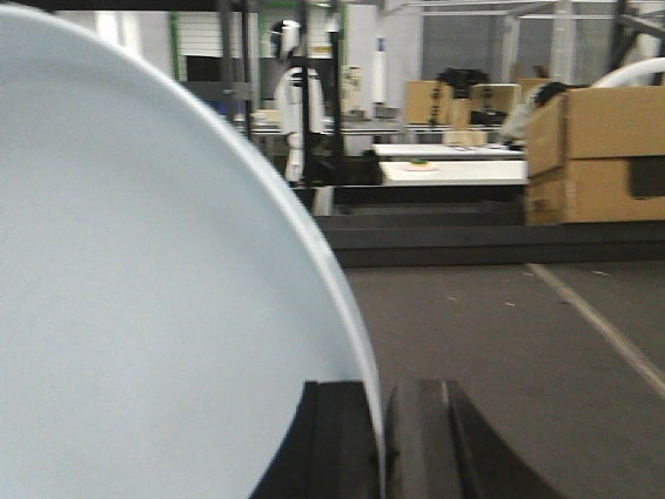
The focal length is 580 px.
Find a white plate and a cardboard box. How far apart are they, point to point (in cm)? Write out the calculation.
White plate: at (176, 296), depth ≈ 14.1 cm
Cardboard box: at (638, 153), depth ≈ 112.4 cm
Gap in the image plane ≈ 59.5 cm
Depth gap = 112.4 - 14.1 = 98.3 cm
Straight-line distance = sqrt(gap in the image plane^2 + depth gap^2) = sqrt(59.5^2 + 98.3^2) = 114.9 cm
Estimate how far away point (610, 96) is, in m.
1.102
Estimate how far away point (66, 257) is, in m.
0.145
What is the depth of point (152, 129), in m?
0.130
